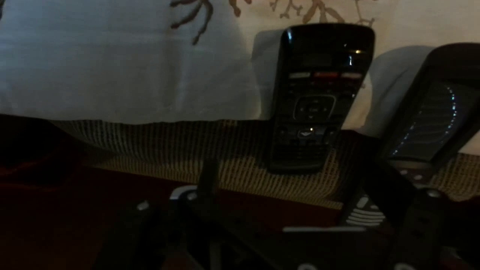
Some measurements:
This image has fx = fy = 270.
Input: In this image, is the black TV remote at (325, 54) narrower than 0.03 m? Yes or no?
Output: No
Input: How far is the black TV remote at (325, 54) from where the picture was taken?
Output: Roughly 0.150 m
